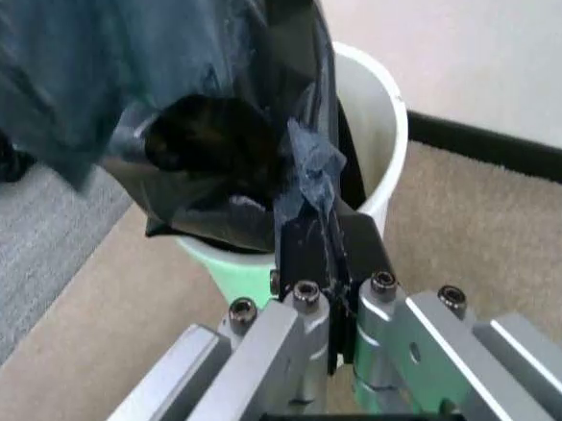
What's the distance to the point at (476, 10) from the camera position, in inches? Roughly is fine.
about 18 inches
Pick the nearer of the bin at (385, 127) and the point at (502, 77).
the bin at (385, 127)
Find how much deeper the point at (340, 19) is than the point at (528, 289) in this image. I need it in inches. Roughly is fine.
about 6 inches
